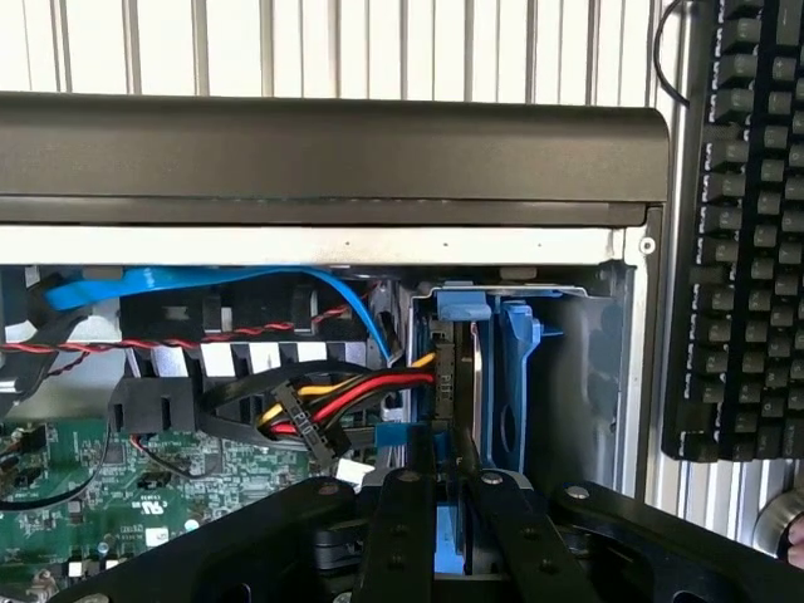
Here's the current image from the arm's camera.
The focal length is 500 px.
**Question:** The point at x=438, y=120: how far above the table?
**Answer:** 6.7 inches

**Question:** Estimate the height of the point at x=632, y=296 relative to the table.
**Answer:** 6.8 inches

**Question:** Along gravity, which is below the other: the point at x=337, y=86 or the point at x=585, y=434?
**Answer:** the point at x=337, y=86

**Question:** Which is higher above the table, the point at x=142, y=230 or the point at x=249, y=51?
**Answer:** the point at x=142, y=230

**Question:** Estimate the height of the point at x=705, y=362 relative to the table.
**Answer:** 1.6 inches

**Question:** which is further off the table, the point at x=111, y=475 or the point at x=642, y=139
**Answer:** the point at x=642, y=139

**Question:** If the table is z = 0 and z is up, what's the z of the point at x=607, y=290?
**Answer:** 6.3 inches

